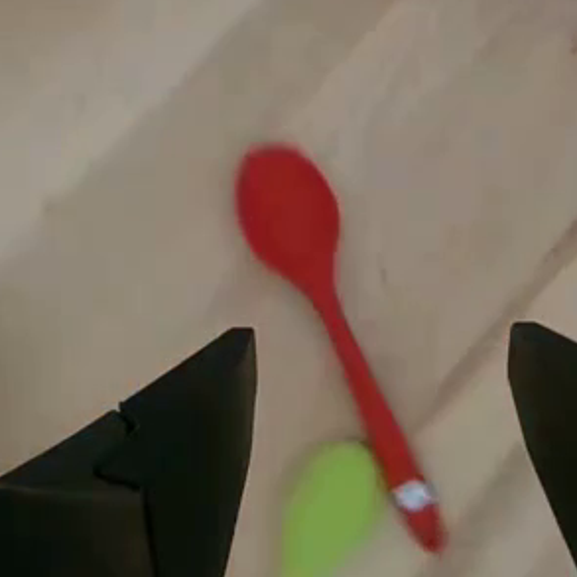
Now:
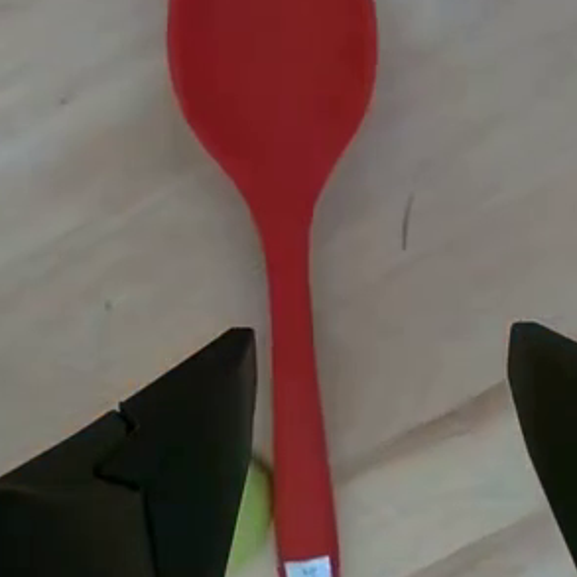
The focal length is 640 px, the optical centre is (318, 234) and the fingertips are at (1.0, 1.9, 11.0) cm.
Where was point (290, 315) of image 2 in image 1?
[343, 340]
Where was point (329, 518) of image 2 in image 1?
[411, 462]
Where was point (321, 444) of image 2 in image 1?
[391, 418]
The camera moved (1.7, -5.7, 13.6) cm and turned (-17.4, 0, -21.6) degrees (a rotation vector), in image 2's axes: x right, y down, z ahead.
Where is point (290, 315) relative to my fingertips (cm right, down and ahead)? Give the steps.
Match in image 1: (343, 340)
Lens distortion: small
With the camera's turn undone = (343, 340) rotated by (17.4, 0, 21.6) degrees = (339, 150)
Disparity in y = 150 - 315 = -165 px
Pixels from centre = 150 - 234 = -84 px
Depth = (focal length · move down - pixels from centre · move ahead) / disparity = (640 · (-5.7) - (-84) · 13.6) / (-165) = (-3648 - (-1142.4)) / (-165) = -2505.6 / (-165) = 15.2 cm
Right of the camera = (x - centre x) · depth / focal length = (290 - 318) · 15.2 / 640 = -0.7 cm
Down from the camera = (y - centre y) · depth / focal length = (315 - 234) · 15.2 / 640 = 1.9 cm
Offset = (right, down, depth) - fingertips = (-0.7, 1.9, 15.2) - (1.0, 1.9, 11.0) = (-1.7, 0.0, 4.2) cm
Between the fingers? no
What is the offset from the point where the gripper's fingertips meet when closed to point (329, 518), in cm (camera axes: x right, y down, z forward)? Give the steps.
Match in image 1: (411, 462)
Lens distortion: small
With the camera's turn undone = (411, 462) rotated by (17.4, 0, 21.6) degrees = (355, 280)
Disparity in y = 280 - 518 = -238 px
Pixels from centre = 280 - 234 = 46 px
Depth = (focal length · move down - pixels from centre · move ahead) / disparity = (640 · (-5.7) - 46 · 13.6) / (-238) = (-3648 - 625.6) / (-238) = -4273.6 / (-238) = 18.0 cm
Right of the camera = (x - centre x) · depth / focal length = (329 - 318) · 18.0 / 640 = 0.3 cm
Down from the camera = (y - centre y) · depth / focal length = (518 - 234) · 18.0 / 640 = 8.0 cm
Offset = (right, down, depth) - fingertips = (0.3, 8.0, 18.0) - (1.0, 1.9, 11.0) = (-0.7, 6.1, 7.0) cm
Between the fingers? no
